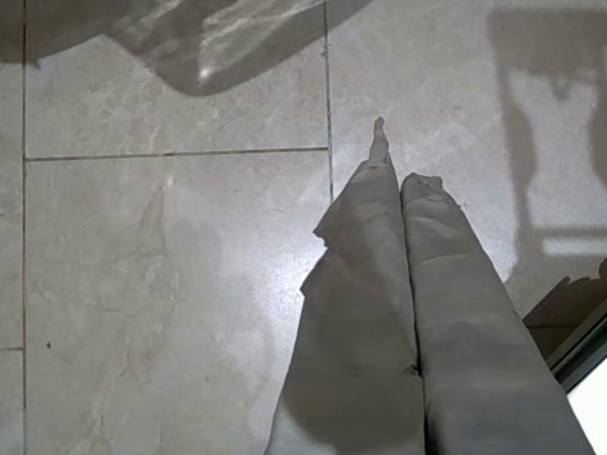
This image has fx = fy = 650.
* **3D dist the spot at pixel [543, 0] to the spot at pixel [74, 236]:** 57 cm
* **the spot at pixel [571, 266] distance from lens:** 68 cm
* **the spot at pixel [571, 266] / the spot at pixel [158, 138] distance:** 47 cm
* **the spot at pixel [304, 238] depth from viewpoint:** 70 cm
